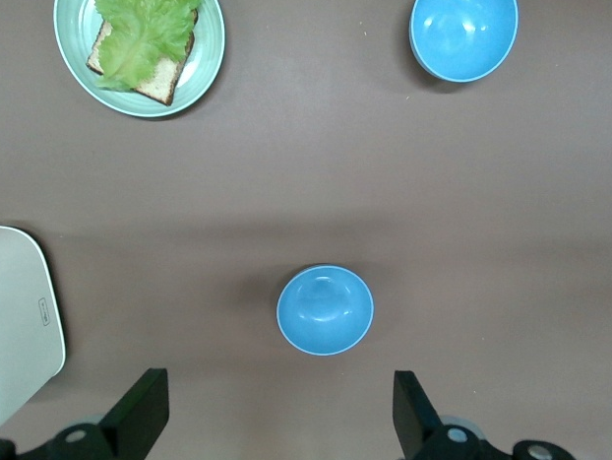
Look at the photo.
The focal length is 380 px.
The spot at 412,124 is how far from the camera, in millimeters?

approx. 529 millimeters

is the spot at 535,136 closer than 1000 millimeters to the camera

yes

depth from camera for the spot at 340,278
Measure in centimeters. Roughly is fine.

approx. 55 centimeters

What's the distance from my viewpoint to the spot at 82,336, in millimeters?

approx. 564 millimeters

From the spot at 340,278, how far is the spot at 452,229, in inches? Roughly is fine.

approx. 7 inches

